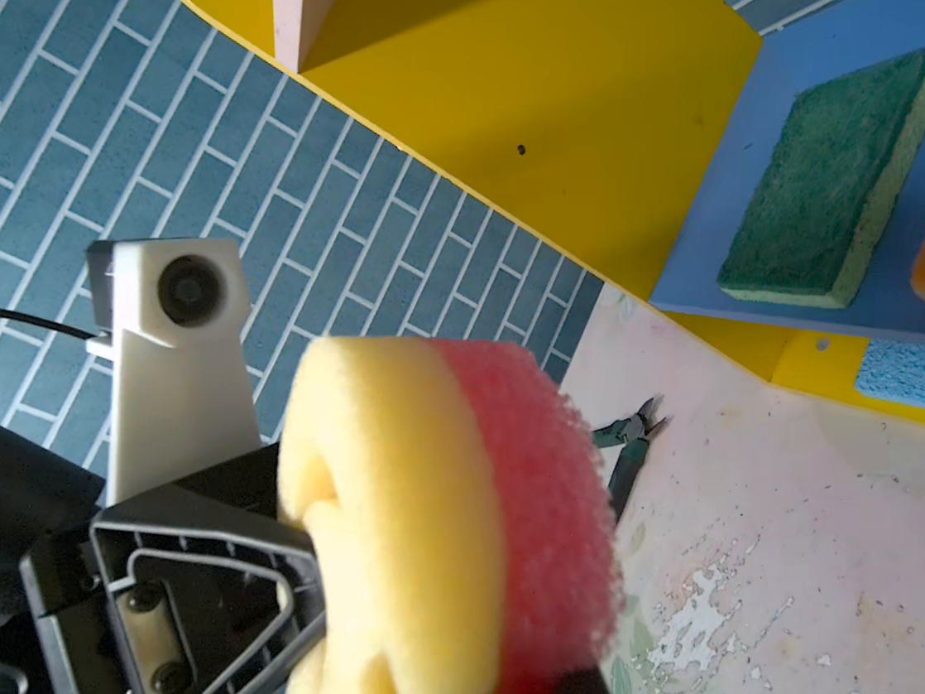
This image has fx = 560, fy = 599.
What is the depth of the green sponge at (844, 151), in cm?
26.0
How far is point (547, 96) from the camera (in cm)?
35.4
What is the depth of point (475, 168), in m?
0.342
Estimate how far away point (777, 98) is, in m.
0.367
